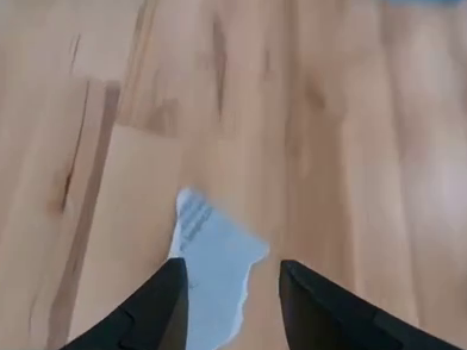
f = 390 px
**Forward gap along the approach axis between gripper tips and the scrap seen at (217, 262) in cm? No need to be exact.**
11 cm

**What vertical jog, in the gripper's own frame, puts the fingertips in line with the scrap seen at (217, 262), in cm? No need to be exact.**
down: 5 cm

